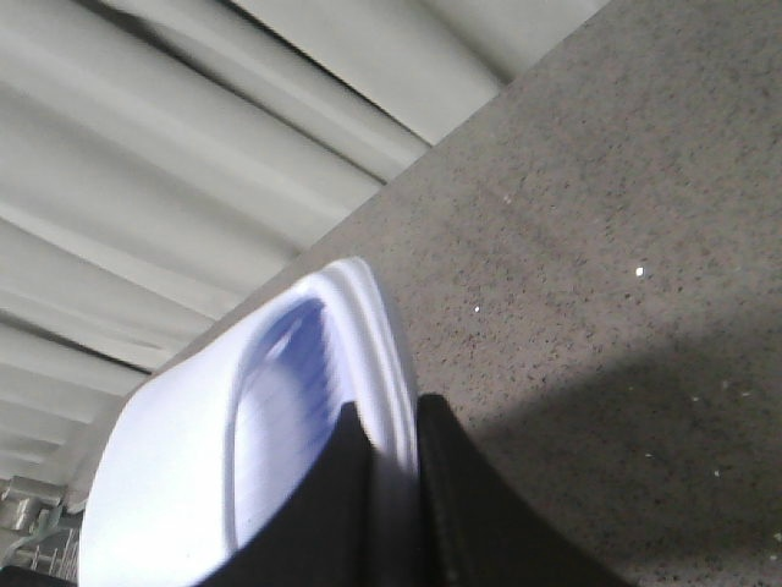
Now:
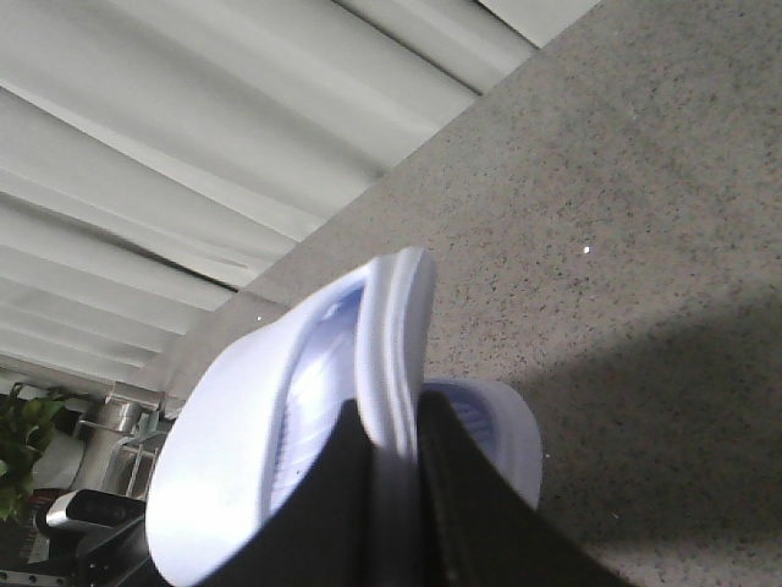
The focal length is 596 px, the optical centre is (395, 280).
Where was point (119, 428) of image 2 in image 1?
[16, 526]
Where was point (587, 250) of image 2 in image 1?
[477, 309]
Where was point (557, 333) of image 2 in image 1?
[456, 382]
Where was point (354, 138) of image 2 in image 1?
[272, 221]
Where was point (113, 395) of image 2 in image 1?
[10, 490]
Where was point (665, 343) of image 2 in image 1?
[540, 381]
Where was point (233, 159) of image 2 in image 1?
[154, 240]
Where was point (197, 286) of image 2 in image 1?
[107, 370]
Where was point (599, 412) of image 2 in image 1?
[492, 446]
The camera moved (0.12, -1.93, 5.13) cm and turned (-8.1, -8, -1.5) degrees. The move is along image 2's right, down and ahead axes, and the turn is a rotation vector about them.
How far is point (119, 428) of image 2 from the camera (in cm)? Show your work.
Same point in image 1: (16, 526)
Lens distortion: small
With the camera's turn undone = (16, 526) rotated by (8.1, 8, 1.5) degrees = (133, 411)
Disparity in y = 411 - 428 = -17 px
Pixels from centre = 411 - 280 = 131 px
Depth = (focal length * move down - pixels from centre * move ahead) / disparity = (596 * (-1.93) - 131 * 5.13) / (-17) = (-1150.28 - 672.03) / (-17) = -1822.31 / (-17) = 107.2 cm
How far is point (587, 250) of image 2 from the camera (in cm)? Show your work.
Same point in image 1: (477, 309)
Lens distortion: small
With the camera's turn undone = (477, 309) rotated by (8.1, 8, 1.5) degrees = (565, 227)
Disparity in y = 227 - 250 = -23 px
Pixels from centre = 227 - 280 = -53 px
Depth = (focal length * move down - pixels from centre * move ahead) / disparity = (596 * (-1.93) - (-53) * 5.13) / (-23) = (-1150.28 - (-271.89)) / (-23) = -878.39 / (-23) = 38.2 cm
